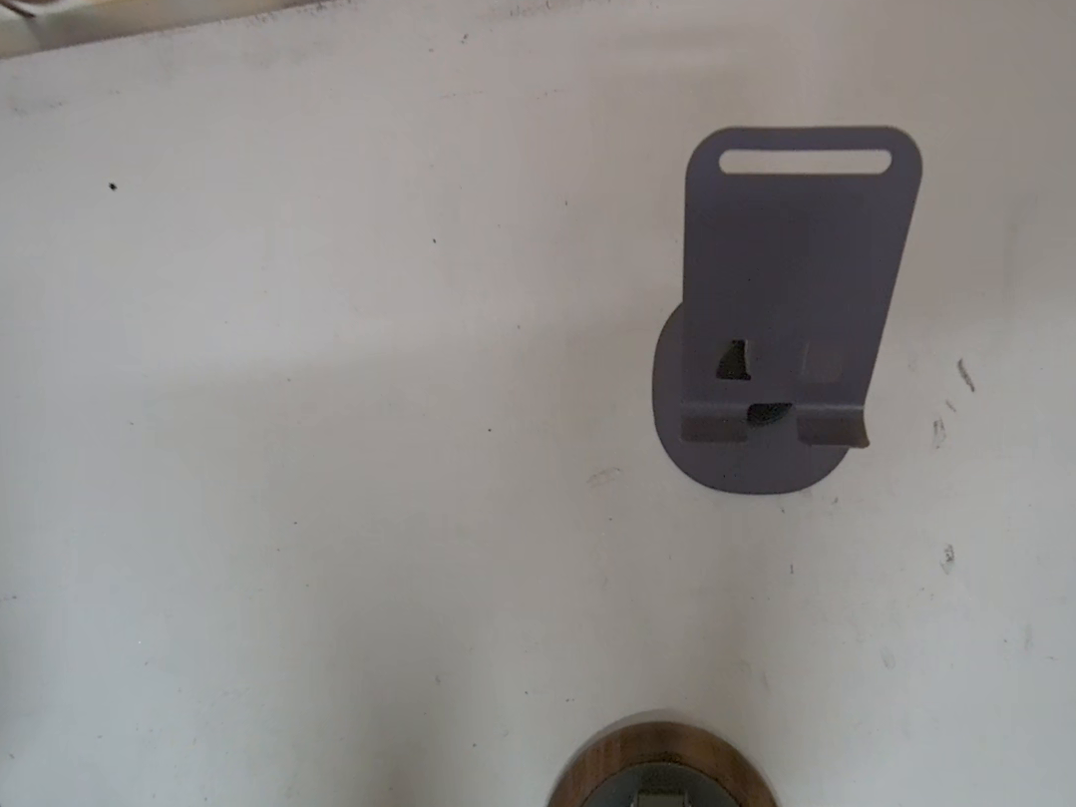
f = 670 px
A gripper closing on the empty grey stand needs an opening of about 2in.
